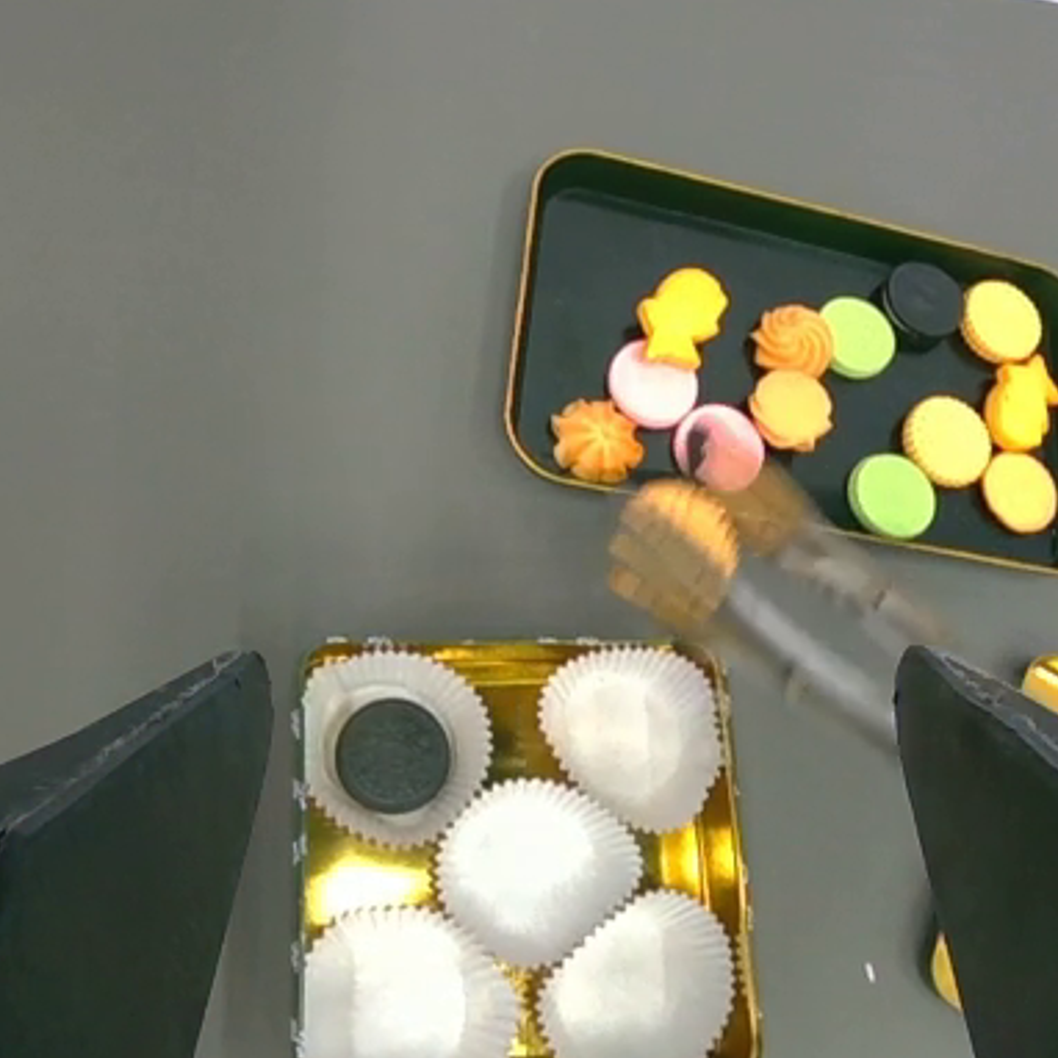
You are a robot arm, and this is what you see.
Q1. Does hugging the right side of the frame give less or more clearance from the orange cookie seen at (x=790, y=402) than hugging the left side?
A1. less

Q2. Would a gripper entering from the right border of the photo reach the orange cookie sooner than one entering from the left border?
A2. yes

